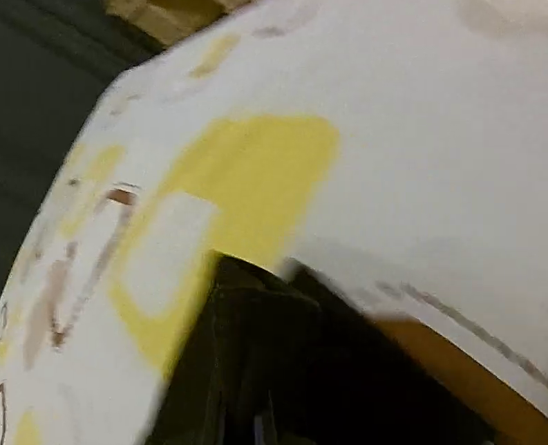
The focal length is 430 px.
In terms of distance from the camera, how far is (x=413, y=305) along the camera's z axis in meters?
0.177

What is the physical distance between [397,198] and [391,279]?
4.6 centimetres

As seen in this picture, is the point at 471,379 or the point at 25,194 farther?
the point at 25,194

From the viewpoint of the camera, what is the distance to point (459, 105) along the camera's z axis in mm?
212

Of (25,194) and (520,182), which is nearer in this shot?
(520,182)

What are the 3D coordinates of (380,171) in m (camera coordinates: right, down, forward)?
(0.059, -0.030, 0.232)

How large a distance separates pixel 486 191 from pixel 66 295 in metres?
0.590

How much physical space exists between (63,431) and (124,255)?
0.211 metres

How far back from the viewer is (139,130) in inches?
28.42

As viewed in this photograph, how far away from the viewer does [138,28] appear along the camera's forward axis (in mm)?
2828

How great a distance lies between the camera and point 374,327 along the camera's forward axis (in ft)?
0.601

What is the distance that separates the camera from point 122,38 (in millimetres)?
2804

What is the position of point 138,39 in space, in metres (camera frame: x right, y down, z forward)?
(-0.958, -1.398, 2.858)

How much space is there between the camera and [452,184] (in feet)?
0.634

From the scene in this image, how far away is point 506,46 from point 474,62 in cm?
2.3

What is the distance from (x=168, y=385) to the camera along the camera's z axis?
0.273 meters

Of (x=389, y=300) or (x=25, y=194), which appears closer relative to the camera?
(x=389, y=300)
